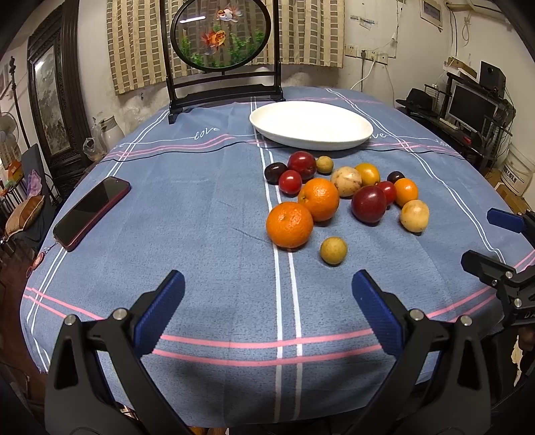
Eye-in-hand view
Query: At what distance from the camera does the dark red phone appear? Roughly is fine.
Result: About 26 centimeters from the camera.
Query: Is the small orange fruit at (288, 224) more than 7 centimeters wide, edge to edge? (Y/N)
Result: N
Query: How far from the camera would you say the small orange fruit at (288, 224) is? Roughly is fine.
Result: Maybe 18 centimeters.
